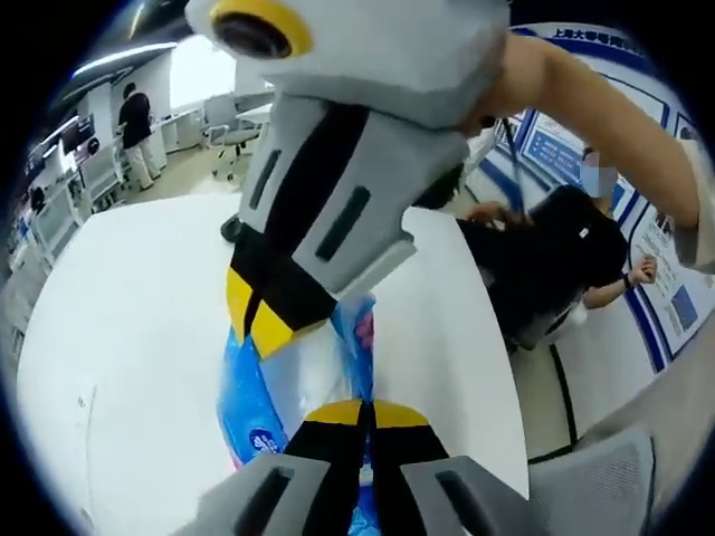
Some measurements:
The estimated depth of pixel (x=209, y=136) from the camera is 152.8 centimetres.
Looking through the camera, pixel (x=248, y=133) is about 169.2 centimetres away.
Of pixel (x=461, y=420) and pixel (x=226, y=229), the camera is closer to pixel (x=461, y=420).
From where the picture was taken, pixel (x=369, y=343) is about 12.7 centimetres away.
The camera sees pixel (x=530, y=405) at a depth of 98.2 centimetres.
